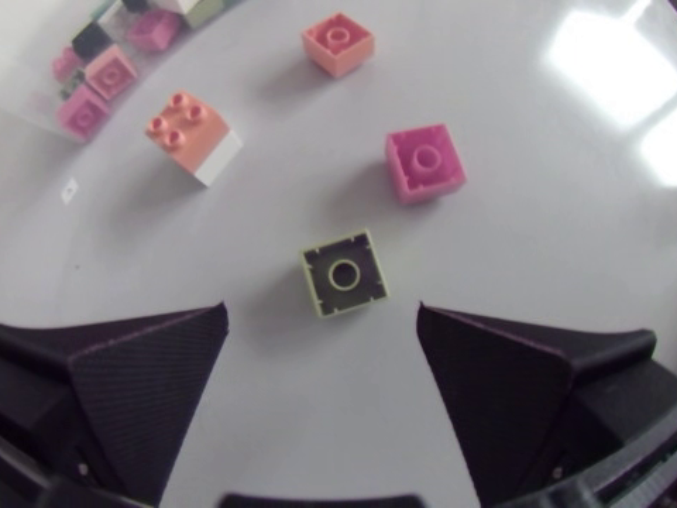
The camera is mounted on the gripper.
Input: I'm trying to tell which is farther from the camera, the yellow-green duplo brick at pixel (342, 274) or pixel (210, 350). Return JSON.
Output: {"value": "yellow-green duplo brick at pixel (342, 274)"}
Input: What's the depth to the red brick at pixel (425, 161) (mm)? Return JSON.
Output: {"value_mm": 148}
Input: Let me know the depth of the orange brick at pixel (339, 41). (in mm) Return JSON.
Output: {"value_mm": 155}
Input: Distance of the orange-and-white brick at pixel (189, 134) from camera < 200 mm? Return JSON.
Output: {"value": true}
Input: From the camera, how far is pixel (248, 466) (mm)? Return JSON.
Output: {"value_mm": 146}
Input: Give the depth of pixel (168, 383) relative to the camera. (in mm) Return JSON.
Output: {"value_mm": 68}
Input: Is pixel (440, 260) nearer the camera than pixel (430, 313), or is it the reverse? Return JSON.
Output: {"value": "pixel (430, 313)"}
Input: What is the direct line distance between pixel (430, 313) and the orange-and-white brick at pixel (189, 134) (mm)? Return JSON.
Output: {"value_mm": 130}
